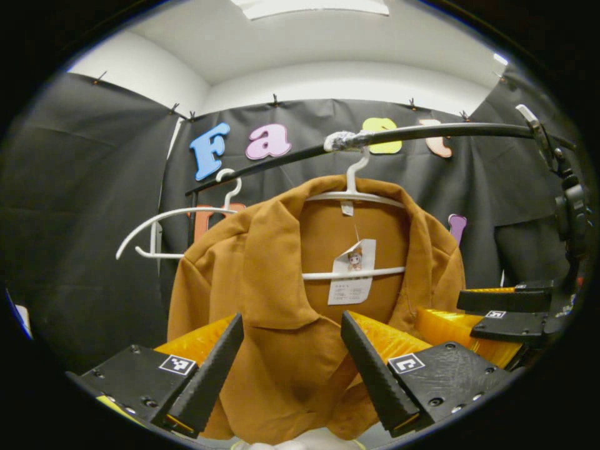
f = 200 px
Which has the larger distance to the camera, the paper tag at (353, 272) or the brown jacket at (295, 350)?
Answer: The paper tag.
Checking: how far is the black rail at (426, 133) from my camera right now? Answer in millimeters. Roughly is fine.
Answer: 158 mm.
Say the depth of the spot at (349, 107). Answer in millimeters. Roughly is fine.
Answer: 807 mm.
What's the depth of the spot at (355, 107) in this frame? Answer in millimeters. Roughly is fine.
Answer: 803 mm.
Is the spot at (425, 187) at less than 1000 mm from the camera?
Answer: Yes.
